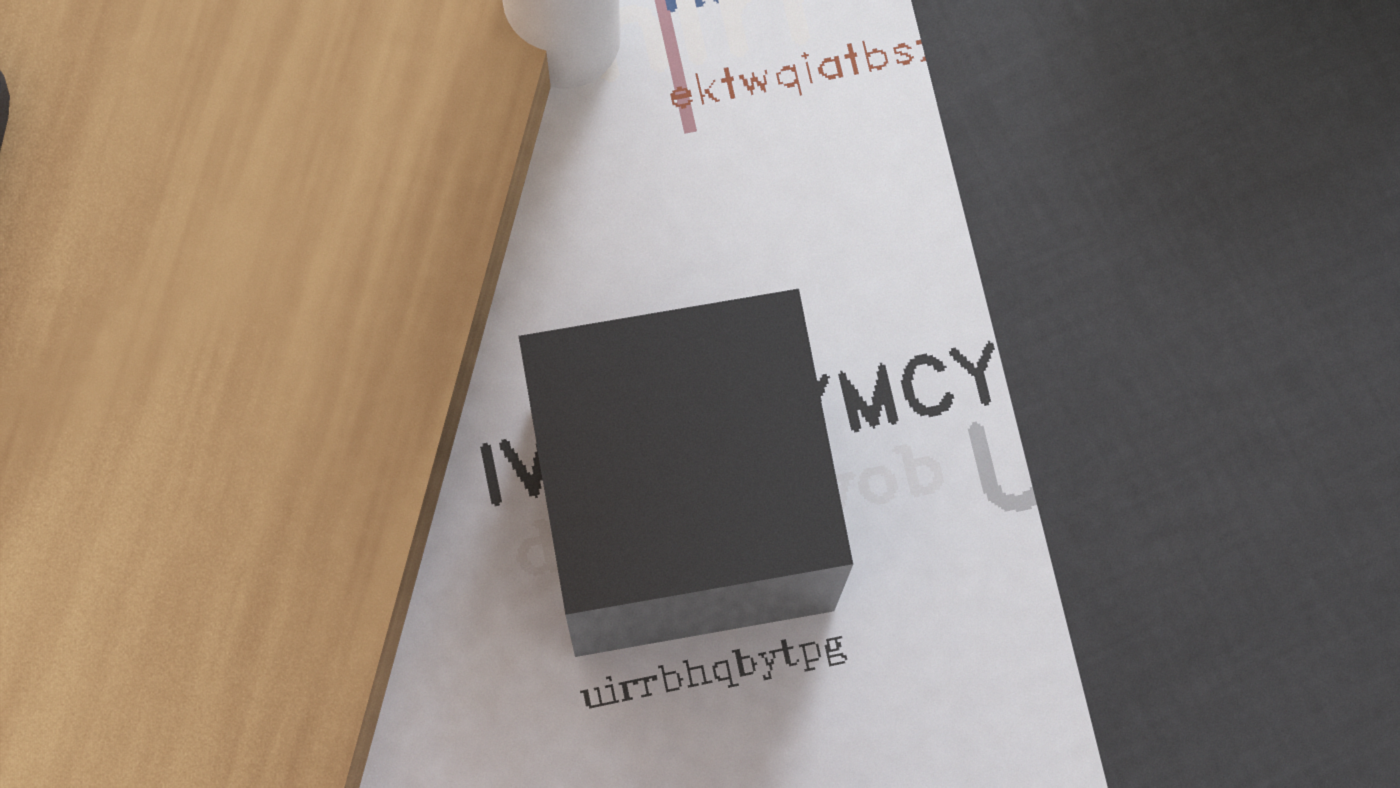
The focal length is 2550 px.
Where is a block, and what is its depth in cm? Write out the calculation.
Position in the image: (686, 471)
Edges: (545, 496), (830, 448)
Apparent size = sqrt((830 - 545)^2 + (496 - 448)^2) = 289 px
Physical size ≈ 3.6 cm
Distance = focal length * physical size / apparent size = 2550 * 3.6 / 289 = 31.8 cm
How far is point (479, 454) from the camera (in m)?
0.358
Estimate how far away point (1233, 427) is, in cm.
36.0
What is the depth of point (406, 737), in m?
0.348
